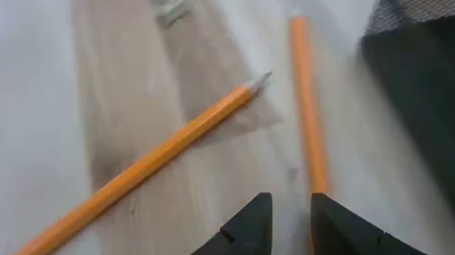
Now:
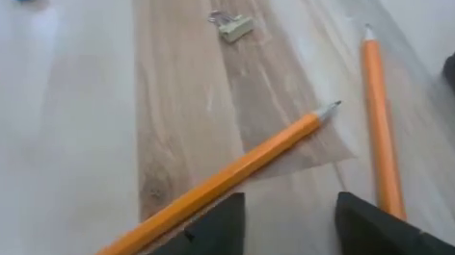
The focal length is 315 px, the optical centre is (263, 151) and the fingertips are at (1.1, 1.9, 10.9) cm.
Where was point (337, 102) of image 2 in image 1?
[269, 73]
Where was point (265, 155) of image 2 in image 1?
[204, 125]
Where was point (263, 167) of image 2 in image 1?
[203, 136]
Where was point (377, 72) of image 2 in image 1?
[303, 49]
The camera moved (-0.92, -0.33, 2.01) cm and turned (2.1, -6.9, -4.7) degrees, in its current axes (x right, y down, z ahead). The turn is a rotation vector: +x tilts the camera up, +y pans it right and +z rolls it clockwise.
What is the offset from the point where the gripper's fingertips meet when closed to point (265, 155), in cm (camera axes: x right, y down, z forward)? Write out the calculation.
Same point in image 1: (204, 125)
Lens distortion: small
With the camera's turn undone = (204, 125) rotated by (-2.1, 6.9, 4.7) degrees = (244, 134)
Parallax in x = 244 − 265 = -21 px
Pixels from centre = 244 − 263 = -19 px
Depth = (focal length × move right − pixels from centre × move ahead) ÷ parallax = (315 × (-0.92) − (-19) × 2.01) ÷ (-21) = (-289.8 − (-38.19)) ÷ (-21) = -251.61 ÷ (-21) = 12.0 cm
Right of the camera = (x − centre x) × depth ÷ focal length = (265 − 263) × 12.0 ÷ 315 = 0.1 cm
Down from the camera = (y − centre y) × depth ÷ focal length = (155 − 151) × 12.0 ÷ 315 = 0.2 cm
Offset = (right, down, depth) − fingertips = (0.1, 0.2, 12.0) − (1.1, 1.9, 10.9) = (-1.0, -1.7, 1.1) cm
If I closed now, would that point be between the fingertips? no
